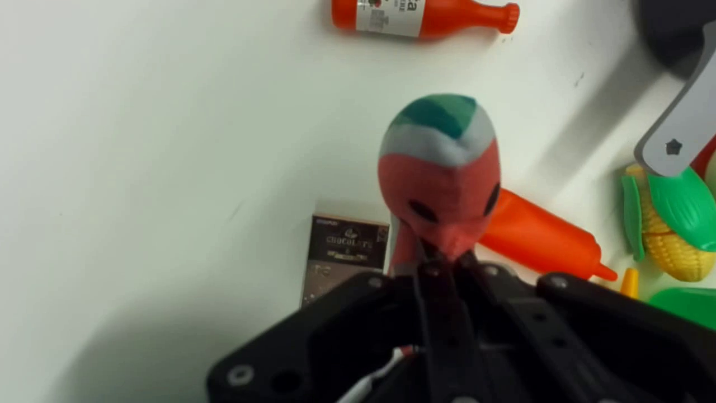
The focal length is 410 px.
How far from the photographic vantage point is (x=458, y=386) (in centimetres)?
7.4

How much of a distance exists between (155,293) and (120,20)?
0.178 meters

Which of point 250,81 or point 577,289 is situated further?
point 250,81

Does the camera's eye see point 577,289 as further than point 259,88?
No

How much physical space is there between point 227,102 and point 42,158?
0.127 m

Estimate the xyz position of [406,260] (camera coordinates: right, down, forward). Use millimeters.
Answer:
(17, 22, 154)

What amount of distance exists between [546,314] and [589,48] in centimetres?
23.5

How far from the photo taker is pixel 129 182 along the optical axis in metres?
0.271

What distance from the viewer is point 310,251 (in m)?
0.254

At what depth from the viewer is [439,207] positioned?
0.140 metres

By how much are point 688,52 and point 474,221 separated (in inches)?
8.09

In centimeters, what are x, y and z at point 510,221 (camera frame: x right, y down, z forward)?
(8.9, 1.1, 24.3)

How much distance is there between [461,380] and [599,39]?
0.893 feet

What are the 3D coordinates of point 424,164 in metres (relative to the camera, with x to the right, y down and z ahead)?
(0.021, -0.013, 0.135)

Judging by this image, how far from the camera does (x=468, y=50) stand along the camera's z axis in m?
0.266

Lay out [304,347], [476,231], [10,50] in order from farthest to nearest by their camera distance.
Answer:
[10,50] > [476,231] > [304,347]

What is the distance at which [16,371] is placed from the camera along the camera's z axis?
0.914 ft

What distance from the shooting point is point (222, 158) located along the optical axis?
0.270 meters

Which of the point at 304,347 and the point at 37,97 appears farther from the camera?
the point at 37,97

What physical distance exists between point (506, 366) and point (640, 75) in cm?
26.1

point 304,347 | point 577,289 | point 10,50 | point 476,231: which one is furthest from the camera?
point 10,50

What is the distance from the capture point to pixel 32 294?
10.84 inches

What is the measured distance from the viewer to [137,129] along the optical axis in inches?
10.55
